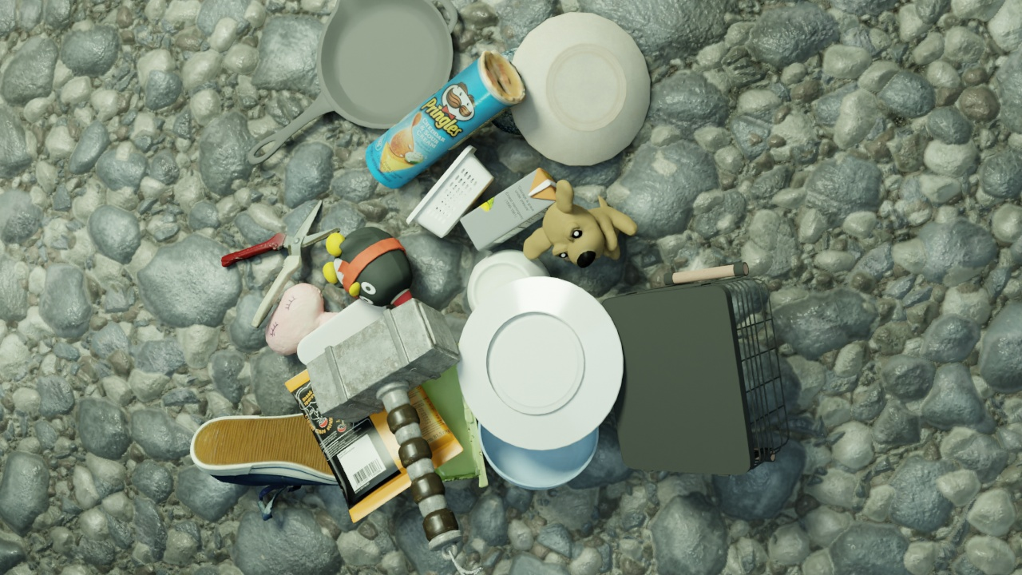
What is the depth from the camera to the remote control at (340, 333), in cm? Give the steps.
Edge pixels: (300, 361), (384, 307)
Actual size across the line of sight ~ 13.6 cm
Size in pixels = sqrt((384 - 300)**2 + (361 - 307)**2) = 100 px
Focal length ~ 730 px
Depth = focal length * actual size / size in pixels = 730 * 13.6 / 100 = 99.3 cm
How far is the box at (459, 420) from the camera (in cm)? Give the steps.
Edge pixels: (444, 372), (463, 479)
Actual size across the line of sight ~ 14.5 cm
Size in pixels = sqrt((463 - 444)**2 + (479 - 372)**2) = 109 px
Depth = focal length * actual size / size in pixels = 730 * 14.5 / 109 = 97.1 cm
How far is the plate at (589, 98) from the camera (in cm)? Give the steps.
Edge pixels: (580, 12), (580, 165)
Actual size across the line of sight ~ 19.2 cm
Size in pixels = 165 - 12 = 153 px
Depth = focal length * actual size / size in pixels = 730 * 19.2 / 153 = 91.6 cm
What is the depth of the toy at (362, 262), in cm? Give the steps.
Edge pixels: (323, 267), (411, 267)
Actual size across the line of sight ~ 11.8 cm
Size in pixels = 411 - 323 = 88 px
Depth = focal length * actual size / size in pixels = 730 * 11.8 / 88 = 97.9 cm
